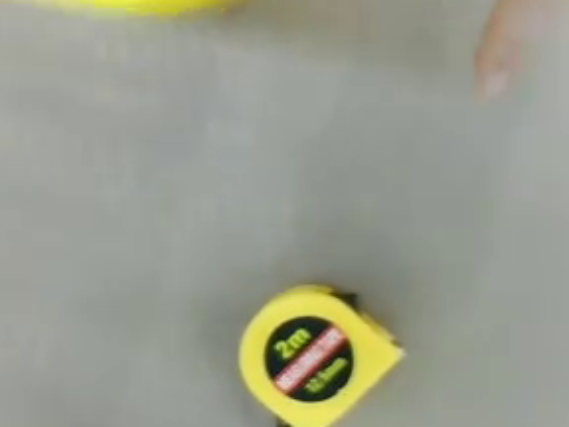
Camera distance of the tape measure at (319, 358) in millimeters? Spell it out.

Three hundred millimetres.

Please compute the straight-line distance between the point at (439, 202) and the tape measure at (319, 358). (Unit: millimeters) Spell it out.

Eighty-five millimetres.

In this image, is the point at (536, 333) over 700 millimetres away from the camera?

No.

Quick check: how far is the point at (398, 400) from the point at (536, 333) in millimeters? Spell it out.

Seventy-one millimetres.

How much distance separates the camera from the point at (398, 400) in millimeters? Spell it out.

Three hundred twenty-two millimetres.

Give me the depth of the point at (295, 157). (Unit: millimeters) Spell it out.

Three hundred eleven millimetres.

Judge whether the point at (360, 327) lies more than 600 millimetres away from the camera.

No.

